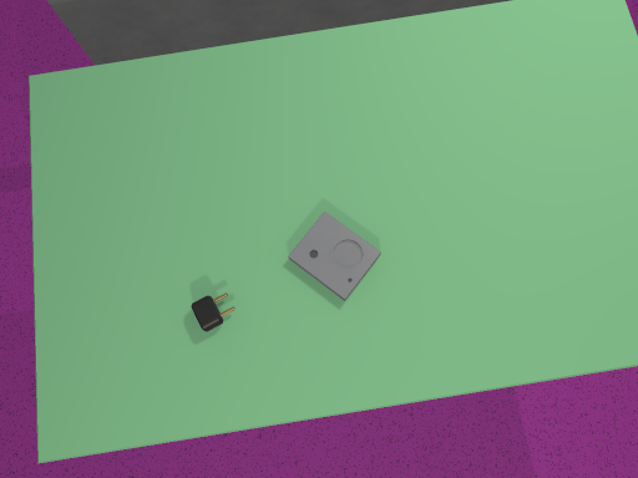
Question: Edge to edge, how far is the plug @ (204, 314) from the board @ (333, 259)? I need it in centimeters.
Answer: 8

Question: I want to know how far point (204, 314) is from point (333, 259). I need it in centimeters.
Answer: 16

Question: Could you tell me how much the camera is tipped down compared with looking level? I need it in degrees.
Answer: 75

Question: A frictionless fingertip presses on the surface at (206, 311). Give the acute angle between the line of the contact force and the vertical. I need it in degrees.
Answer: 1

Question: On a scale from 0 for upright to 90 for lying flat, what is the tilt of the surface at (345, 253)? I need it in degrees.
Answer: 90

